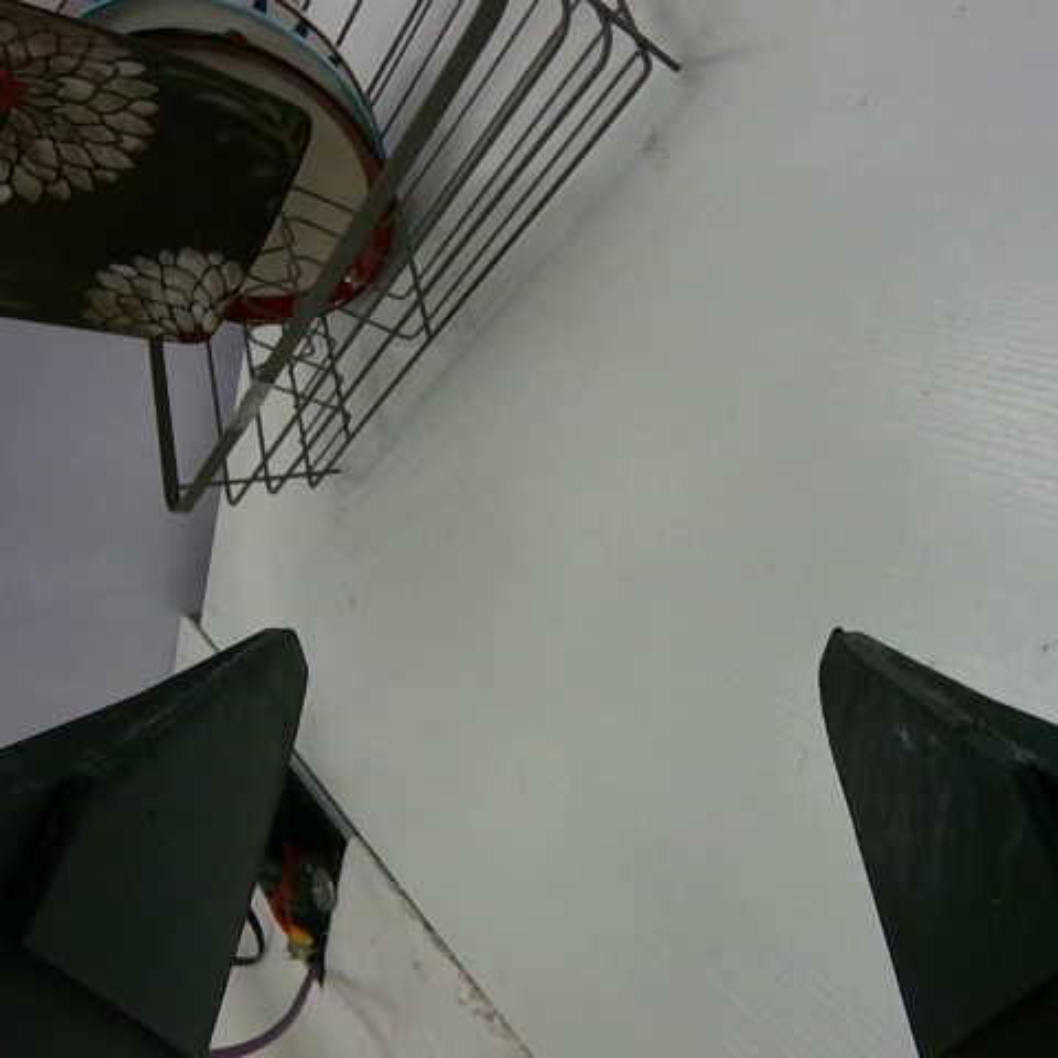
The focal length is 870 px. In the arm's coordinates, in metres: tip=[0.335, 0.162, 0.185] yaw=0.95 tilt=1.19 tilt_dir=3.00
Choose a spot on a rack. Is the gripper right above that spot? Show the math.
Rack: pixel (455, 199)
Where the gripper would land: (1005, 635)
Error right in the picture ≈ -0.297 m
Error up in the picture ≈ 0.255 m
Picture right, in the arm's axes = (cos(yaw), sin(yaw)) = (cos(0.95), sin(0.95)) = (0.582, 0.813)
Picture up, in the arm's axes = (-sin(yaw), cos(yaw)) = (-0.813, 0.582)
Move = error right × picture right + error up × picture up = -0.297 × (0.582, 0.813) + 0.255 × (-0.813, 0.582) = (-0.380, -0.093) m
Goal = tip + move = (0.335, 0.162) + (-0.380, -0.093) = (-0.045, 0.069) m
Length of the move = √((-0.380)² + (-0.093)²) = 0.391 m
Lined up (within 0.02 m)? 0.391 ≥ 0.02, so no
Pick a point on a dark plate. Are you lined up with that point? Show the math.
Dark plate: pixel (58, 177)
Where the gripper would land: (1005, 635)
Error right in the picture ≈ -0.362 m
Error up in the picture ≈ 0.229 m
Picture right, in the arm's axes = (cos(yaw), sin(yaw)) = (cos(0.95), sin(0.95)) = (0.582, 0.813)
Picture up, in the arm's axes = (-sin(yaw), cos(yaw)) = (-0.813, 0.582)
Move = error right × picture right + error up × picture up = -0.362 × (0.582, 0.813) + 0.229 × (-0.813, 0.582) = (-0.397, -0.161) m
Goal = tip + move = (0.335, 0.162) + (-0.397, -0.161) = (-0.062, 0.001) m
Length of the move = √((-0.397)² + (-0.161)²) = 0.428 m
Lined up (within 0.02 m)? 0.428 ≥ 0.02, so no
